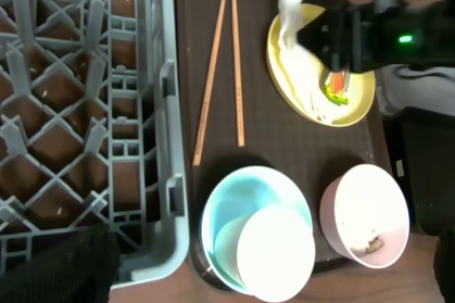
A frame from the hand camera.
the grey dish rack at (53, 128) left/right of gripper: Left.
the light blue bowl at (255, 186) separation from fingertips: 11.1 inches.
TCP to the grey dish rack along tool axis: 8.1 inches.
